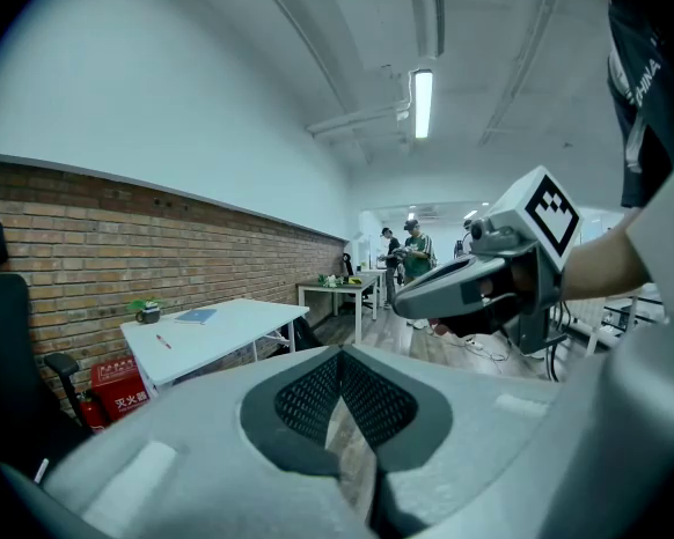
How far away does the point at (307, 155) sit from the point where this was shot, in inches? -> 79.9 inches.
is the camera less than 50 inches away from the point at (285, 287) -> No.
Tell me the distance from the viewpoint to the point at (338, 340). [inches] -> 86.3 inches.
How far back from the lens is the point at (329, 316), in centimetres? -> 304.5 centimetres.
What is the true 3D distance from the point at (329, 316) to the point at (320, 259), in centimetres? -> 105.1 centimetres.
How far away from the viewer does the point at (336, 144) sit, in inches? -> 103.9 inches.
